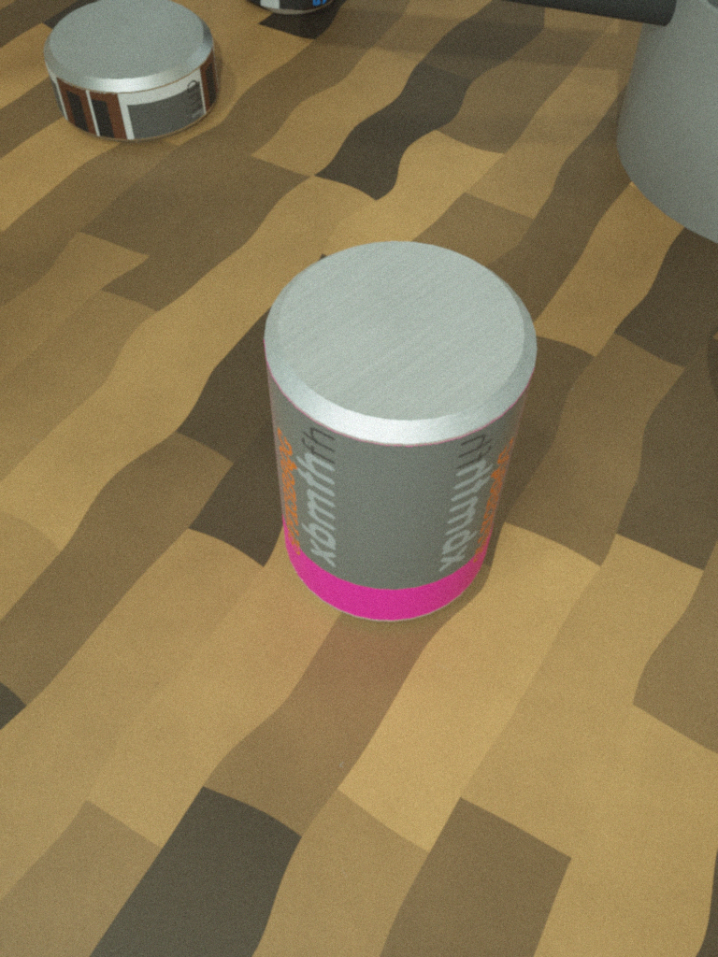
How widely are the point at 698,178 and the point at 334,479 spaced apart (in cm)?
26.9

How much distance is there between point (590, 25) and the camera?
533 millimetres

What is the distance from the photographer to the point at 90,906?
261mm

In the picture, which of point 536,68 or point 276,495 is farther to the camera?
point 536,68

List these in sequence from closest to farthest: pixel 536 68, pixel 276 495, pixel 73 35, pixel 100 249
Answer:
pixel 276 495 < pixel 100 249 < pixel 73 35 < pixel 536 68

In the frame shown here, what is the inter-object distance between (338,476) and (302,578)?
0.267 ft

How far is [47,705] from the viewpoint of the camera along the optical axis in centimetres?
29.4

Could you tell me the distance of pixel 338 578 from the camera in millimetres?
291

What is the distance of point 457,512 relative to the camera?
10.21 inches

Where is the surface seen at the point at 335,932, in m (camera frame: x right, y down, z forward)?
(-0.007, 0.130, 0.258)

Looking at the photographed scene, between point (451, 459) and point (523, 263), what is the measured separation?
0.212 m

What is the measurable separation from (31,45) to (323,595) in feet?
1.289

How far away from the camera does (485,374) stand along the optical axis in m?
0.232

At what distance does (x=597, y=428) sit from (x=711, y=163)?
0.140 metres

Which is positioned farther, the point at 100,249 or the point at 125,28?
the point at 125,28

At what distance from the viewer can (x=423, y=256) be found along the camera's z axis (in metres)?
0.257

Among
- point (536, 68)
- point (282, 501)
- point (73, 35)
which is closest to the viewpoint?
point (282, 501)

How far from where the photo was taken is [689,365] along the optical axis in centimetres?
38.2

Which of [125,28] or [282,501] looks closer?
[282,501]

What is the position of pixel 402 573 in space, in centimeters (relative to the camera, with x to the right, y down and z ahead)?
(1.4, 3.0, 28.0)

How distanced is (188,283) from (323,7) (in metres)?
0.243

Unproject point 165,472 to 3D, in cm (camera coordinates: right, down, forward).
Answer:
(-7.4, -0.2, 34.7)

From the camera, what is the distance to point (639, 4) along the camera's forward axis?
14.97 inches
